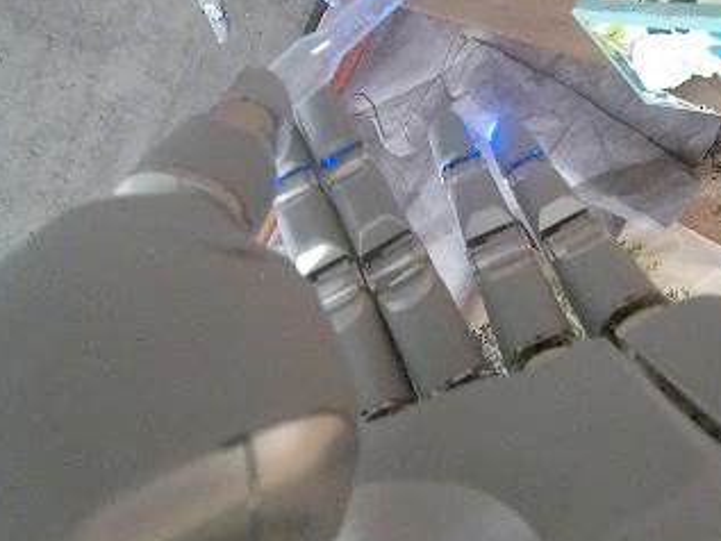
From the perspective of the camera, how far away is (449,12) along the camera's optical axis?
76.2 centimetres

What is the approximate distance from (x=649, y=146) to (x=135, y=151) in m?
0.833

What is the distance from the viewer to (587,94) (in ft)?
2.112

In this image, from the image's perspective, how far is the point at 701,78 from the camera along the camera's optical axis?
0.282 metres

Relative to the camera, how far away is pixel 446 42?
0.826 metres

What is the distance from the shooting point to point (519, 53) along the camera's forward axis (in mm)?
719

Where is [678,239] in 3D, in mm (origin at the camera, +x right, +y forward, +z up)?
(363, 523, 32)

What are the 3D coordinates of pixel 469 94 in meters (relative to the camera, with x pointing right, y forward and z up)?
(0.173, 0.767, 0.253)

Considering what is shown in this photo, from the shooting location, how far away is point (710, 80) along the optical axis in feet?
0.908

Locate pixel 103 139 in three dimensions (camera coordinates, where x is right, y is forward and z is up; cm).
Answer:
(-40.9, 92.4, 20.0)

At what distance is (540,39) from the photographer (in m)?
0.659

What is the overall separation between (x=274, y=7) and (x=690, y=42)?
91.3cm

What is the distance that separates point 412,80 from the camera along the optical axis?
856 mm

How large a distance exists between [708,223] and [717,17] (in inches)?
15.27

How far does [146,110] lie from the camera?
94.3cm
